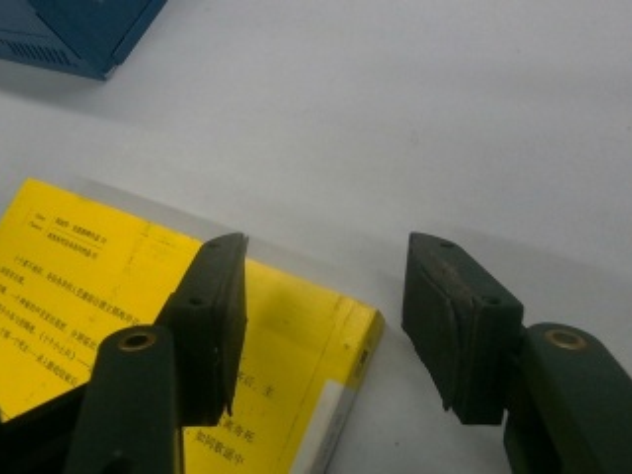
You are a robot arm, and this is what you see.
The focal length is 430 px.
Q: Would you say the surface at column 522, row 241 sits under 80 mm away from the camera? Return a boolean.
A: false
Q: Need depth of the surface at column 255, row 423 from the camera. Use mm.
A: 104 mm
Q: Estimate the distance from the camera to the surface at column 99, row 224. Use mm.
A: 142 mm
